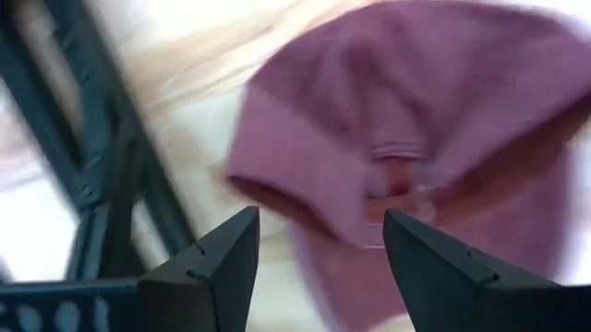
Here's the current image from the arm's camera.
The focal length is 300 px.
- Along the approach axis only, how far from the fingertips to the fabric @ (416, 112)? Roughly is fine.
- approximately 0.08 meters
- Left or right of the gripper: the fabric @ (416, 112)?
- right
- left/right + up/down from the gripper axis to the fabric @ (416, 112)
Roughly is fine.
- 0.06 meters right, then 0.03 meters up
